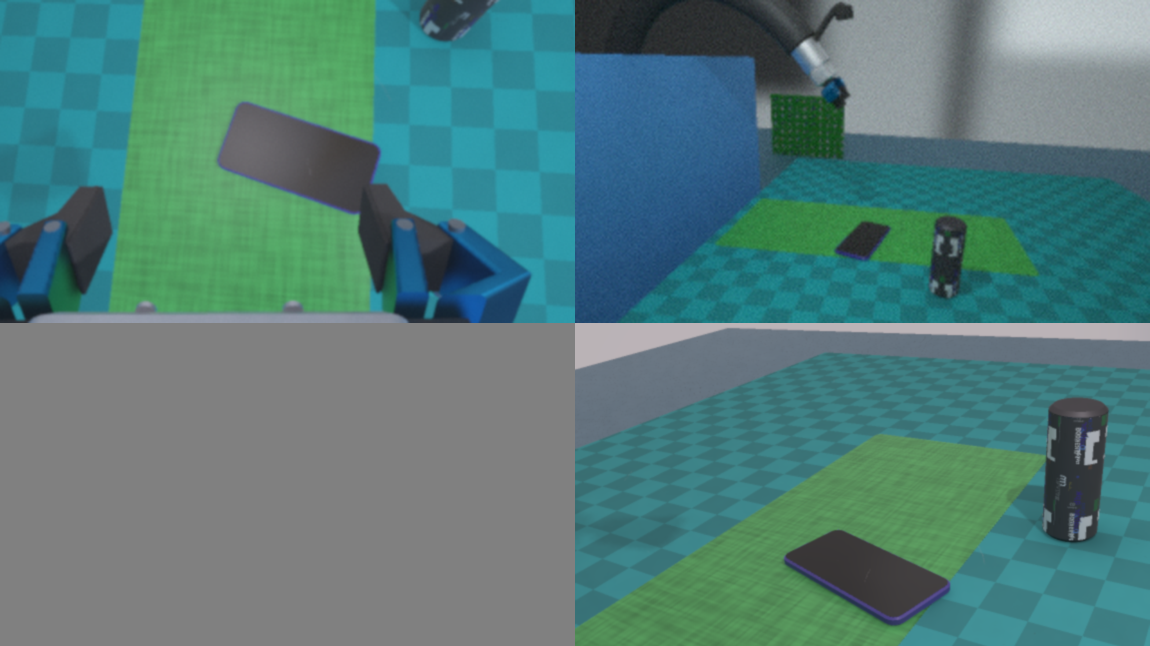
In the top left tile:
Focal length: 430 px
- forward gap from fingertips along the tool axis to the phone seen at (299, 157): 10.3 in.
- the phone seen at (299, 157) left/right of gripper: Right.
